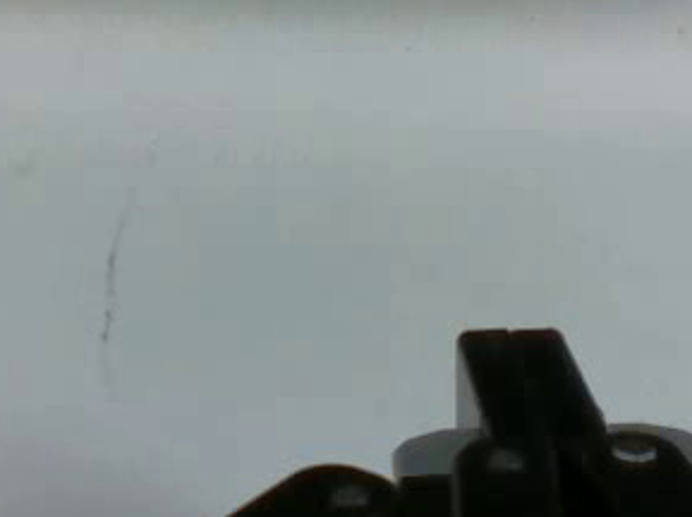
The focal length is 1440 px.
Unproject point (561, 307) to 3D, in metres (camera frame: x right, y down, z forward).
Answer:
(0.066, 0.015, 0.447)

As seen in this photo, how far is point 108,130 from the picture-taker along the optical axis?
0.472 m

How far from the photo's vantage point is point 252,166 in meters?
0.467

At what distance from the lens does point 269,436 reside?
427mm

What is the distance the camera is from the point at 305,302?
446mm

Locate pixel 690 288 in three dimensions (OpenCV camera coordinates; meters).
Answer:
(0.105, 0.009, 0.450)

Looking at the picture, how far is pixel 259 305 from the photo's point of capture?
0.446 metres

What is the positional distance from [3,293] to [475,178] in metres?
0.154

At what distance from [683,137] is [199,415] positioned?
18.0 centimetres

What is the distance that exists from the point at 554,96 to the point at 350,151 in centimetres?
7.0

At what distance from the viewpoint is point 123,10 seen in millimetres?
493

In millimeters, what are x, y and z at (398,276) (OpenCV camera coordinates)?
(16, 6, 451)

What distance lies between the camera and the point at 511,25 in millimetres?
493

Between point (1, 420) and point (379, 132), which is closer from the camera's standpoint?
point (1, 420)

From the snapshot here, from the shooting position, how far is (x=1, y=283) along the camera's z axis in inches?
17.62

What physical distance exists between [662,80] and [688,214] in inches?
1.97

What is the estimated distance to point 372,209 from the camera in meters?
0.461

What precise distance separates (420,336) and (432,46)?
0.348 ft

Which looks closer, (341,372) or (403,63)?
(341,372)

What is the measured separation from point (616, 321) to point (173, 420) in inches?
5.40

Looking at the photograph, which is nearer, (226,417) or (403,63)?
(226,417)
